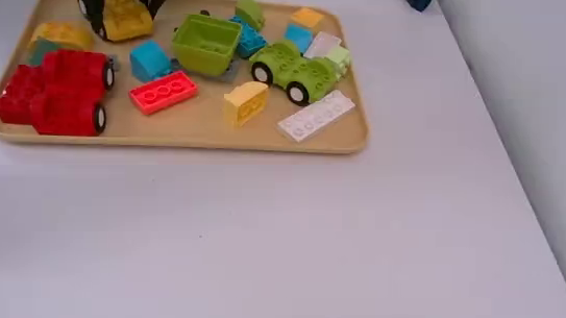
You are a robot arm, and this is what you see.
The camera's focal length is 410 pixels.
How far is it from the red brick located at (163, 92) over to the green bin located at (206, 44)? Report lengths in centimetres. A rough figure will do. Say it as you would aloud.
Eight centimetres.
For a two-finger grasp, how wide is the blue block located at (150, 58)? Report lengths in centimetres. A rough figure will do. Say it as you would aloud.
Four centimetres.
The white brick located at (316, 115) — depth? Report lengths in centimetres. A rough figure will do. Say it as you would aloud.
Forty-five centimetres.
